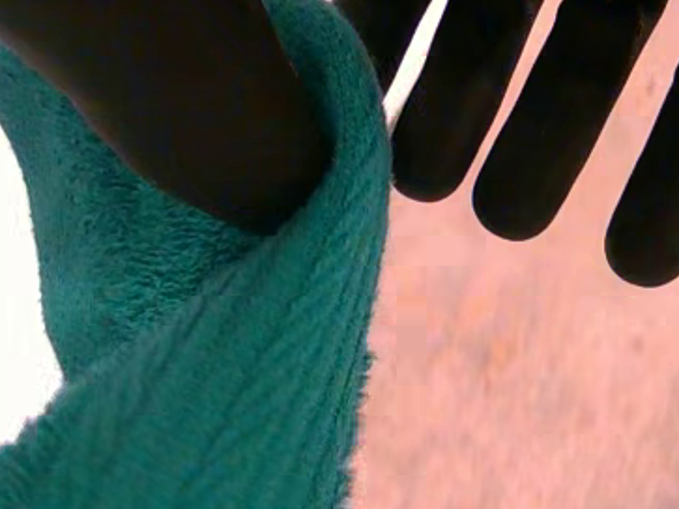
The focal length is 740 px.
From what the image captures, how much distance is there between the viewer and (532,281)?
74.8 cm

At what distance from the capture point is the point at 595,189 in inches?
28.88

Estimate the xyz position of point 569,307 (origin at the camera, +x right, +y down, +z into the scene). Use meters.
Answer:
(0.230, 0.053, 0.716)

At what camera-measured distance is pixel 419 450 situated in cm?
76.3

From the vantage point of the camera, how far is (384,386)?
2.687ft

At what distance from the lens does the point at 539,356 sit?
0.720 meters

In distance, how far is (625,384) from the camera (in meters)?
0.661

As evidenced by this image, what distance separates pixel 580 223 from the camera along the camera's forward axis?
0.734 metres

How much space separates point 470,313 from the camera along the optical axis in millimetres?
780

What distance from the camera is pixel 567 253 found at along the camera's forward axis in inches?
28.79
